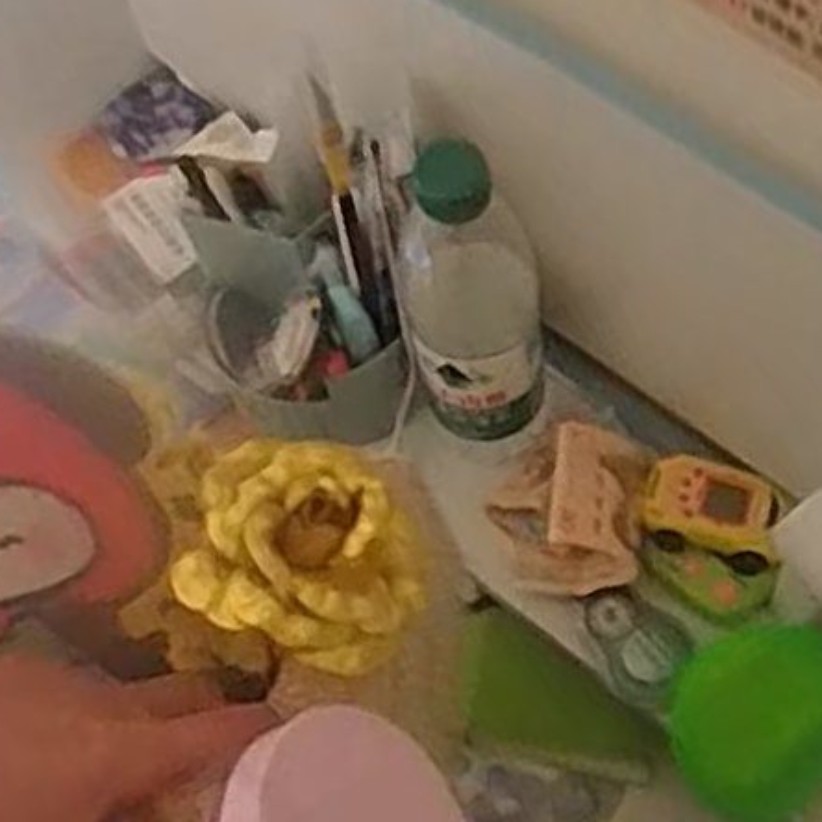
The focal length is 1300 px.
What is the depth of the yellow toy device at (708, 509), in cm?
66.8
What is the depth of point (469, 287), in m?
0.578
